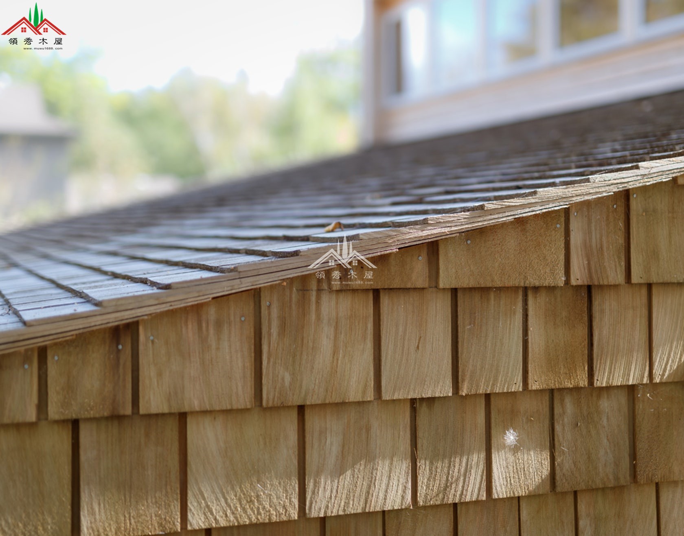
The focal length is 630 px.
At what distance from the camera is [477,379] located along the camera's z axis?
1.96 meters

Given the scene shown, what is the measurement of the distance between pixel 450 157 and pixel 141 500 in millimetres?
3267

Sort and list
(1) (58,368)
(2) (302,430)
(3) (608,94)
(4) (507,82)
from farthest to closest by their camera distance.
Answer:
(4) (507,82) > (3) (608,94) > (2) (302,430) > (1) (58,368)

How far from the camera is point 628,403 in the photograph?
2.15 metres

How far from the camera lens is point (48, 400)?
1545 mm

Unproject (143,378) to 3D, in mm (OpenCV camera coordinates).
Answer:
(-517, 288, 1641)

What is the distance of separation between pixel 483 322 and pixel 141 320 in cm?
102

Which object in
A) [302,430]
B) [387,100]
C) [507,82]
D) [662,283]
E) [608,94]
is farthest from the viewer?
[387,100]

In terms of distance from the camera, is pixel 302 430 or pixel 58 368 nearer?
pixel 58 368

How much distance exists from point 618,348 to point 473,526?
0.76 meters

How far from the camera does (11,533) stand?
155cm

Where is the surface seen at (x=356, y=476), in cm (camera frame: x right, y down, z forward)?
(4, 62, 186)

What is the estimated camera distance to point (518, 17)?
20.7 feet

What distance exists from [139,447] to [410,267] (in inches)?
35.5

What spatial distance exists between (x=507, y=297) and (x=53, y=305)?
51.9 inches

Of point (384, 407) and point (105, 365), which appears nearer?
point (105, 365)

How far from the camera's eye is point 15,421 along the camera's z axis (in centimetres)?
152

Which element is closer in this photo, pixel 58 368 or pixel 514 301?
pixel 58 368

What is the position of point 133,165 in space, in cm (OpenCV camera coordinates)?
(-991, -489, 2984)

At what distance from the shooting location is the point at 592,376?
6.80ft

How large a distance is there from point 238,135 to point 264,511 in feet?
109

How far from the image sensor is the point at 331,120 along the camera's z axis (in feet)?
113

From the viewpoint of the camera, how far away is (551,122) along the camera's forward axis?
497 centimetres
